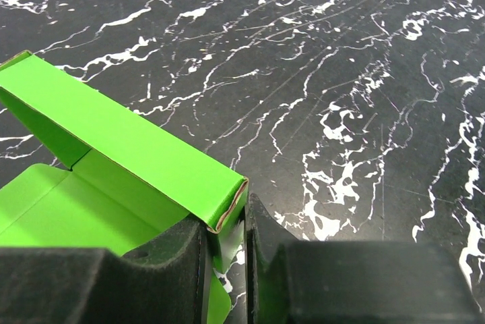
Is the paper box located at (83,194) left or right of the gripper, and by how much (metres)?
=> 0.094 meters to the left.
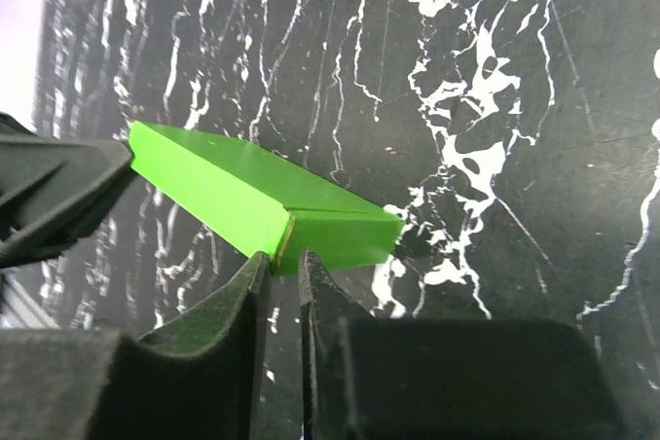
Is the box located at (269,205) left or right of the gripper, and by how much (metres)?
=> 0.005 meters to the left.
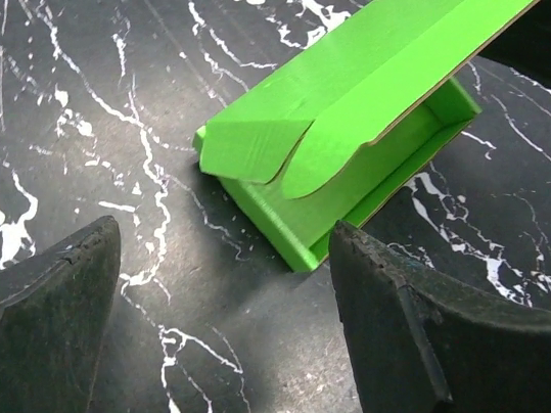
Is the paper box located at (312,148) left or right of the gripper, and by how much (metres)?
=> 0.026 meters to the right.
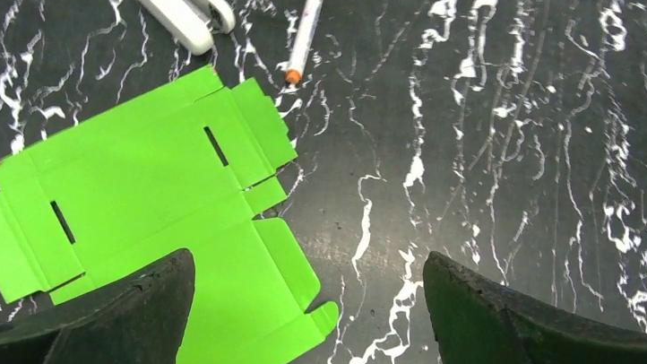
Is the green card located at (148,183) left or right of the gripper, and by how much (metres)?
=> 0.122 meters to the left.
